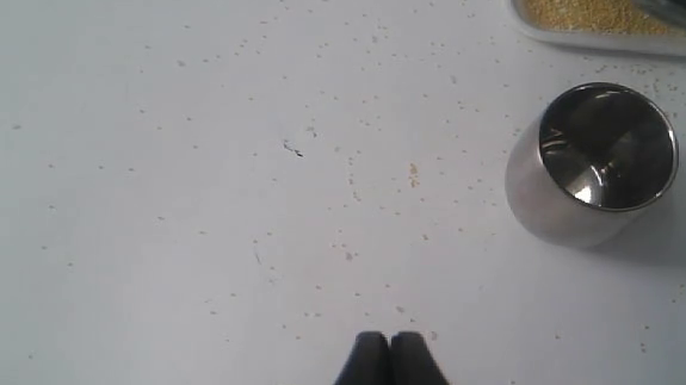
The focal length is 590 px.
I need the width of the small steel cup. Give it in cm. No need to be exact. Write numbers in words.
nine centimetres

